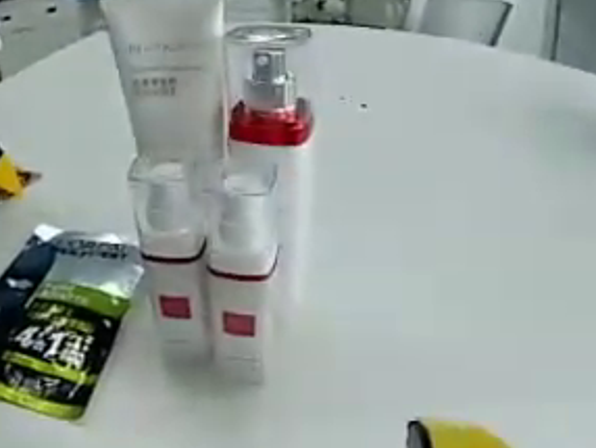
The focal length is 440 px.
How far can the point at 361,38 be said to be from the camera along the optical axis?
3.061ft

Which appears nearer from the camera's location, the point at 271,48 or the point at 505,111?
the point at 271,48

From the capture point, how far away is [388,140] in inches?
19.30

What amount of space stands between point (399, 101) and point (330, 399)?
476 millimetres

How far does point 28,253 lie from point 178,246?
0.650ft

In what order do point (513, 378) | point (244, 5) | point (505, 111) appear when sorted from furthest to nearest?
point (244, 5) > point (505, 111) > point (513, 378)

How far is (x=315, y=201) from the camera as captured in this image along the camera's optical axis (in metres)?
0.381

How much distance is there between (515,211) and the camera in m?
0.388

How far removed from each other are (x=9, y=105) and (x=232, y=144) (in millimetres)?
622

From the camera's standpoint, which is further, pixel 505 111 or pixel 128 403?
pixel 505 111

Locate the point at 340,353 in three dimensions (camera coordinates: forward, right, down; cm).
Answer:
(25.2, 2.8, 7.5)

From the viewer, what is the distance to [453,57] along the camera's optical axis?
859 millimetres

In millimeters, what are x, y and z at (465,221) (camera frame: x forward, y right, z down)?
(368, 150, -3)

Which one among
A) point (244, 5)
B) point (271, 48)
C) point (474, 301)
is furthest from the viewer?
point (244, 5)

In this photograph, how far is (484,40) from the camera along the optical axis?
1.214 metres

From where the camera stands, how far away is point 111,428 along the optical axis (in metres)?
0.195

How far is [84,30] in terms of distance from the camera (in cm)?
231.7

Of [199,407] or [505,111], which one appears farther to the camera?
[505,111]

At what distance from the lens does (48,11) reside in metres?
2.204

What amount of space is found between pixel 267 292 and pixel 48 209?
27.6 cm

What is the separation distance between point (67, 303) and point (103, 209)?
121 mm

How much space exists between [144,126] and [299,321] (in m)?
0.148

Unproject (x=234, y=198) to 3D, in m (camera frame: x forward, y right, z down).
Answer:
(0.166, -0.024, -0.010)
